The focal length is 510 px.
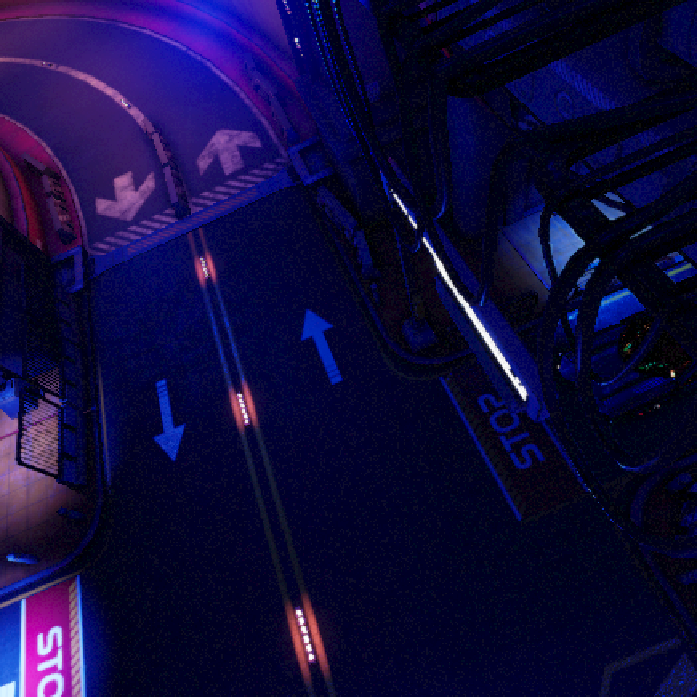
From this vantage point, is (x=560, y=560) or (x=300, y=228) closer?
(x=560, y=560)

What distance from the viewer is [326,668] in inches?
510

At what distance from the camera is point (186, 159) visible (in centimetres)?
2233

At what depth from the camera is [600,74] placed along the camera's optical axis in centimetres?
523

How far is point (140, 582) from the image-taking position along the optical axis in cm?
1455

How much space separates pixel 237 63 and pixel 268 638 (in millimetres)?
25008

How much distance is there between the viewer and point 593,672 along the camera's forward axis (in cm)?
1209

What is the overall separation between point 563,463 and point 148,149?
2175 centimetres

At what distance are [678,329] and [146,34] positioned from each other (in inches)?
1408

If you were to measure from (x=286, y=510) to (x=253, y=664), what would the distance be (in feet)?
11.5

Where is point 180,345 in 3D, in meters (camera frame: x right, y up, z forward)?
(-6.01, 0.18, 17.78)

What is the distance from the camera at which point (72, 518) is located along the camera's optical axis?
15.0 m

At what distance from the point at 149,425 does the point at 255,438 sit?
3782 mm

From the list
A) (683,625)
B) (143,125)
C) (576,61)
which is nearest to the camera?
(576,61)

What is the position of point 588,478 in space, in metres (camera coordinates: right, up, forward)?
(1.30, -0.69, 3.07)

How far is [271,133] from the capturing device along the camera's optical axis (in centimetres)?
2190

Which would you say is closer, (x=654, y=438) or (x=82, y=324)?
(x=654, y=438)

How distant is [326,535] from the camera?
46.5 ft

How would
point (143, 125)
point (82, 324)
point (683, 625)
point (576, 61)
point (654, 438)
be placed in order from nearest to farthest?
1. point (576, 61)
2. point (683, 625)
3. point (654, 438)
4. point (82, 324)
5. point (143, 125)

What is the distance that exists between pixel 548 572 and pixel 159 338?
1361cm

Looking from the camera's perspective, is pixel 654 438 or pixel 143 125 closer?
pixel 654 438

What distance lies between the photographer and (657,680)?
39.0 feet

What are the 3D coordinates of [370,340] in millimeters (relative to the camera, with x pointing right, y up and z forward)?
(636, 346, 16410)
